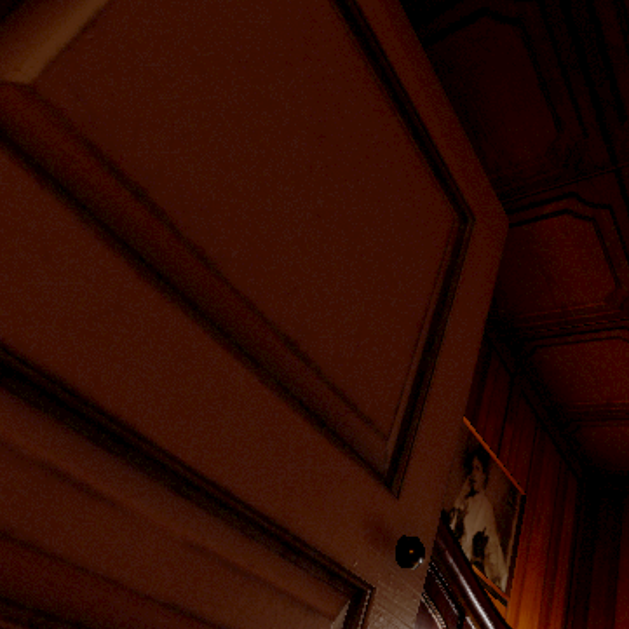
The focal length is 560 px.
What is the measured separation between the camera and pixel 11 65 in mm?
571

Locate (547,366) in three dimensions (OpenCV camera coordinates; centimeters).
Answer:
(132, 31, 311)

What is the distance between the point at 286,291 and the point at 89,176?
0.29 metres

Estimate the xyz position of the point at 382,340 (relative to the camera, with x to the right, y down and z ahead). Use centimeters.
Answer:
(12, 5, 95)

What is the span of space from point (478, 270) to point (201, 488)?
87 centimetres

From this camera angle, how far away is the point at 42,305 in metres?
0.54

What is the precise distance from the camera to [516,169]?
2275mm

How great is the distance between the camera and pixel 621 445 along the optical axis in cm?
346

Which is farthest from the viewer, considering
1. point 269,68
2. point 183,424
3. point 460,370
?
point 460,370

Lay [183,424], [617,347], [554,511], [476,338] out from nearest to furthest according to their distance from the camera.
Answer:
[183,424] → [476,338] → [617,347] → [554,511]

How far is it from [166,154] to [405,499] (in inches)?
25.6

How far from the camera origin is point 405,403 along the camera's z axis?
998mm

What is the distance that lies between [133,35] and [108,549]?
0.56m

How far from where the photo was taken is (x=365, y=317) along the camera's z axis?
0.92 meters

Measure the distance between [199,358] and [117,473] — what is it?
0.16m

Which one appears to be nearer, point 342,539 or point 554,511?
point 342,539

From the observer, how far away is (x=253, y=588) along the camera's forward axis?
0.65 metres

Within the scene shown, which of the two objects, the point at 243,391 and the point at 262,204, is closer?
the point at 243,391

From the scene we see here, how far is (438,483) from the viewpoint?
1.02 metres

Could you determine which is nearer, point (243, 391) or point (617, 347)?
point (243, 391)

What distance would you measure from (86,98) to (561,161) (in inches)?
78.1

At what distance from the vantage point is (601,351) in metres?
2.87

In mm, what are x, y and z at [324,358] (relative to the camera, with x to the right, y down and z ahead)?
(17, 70, 830)
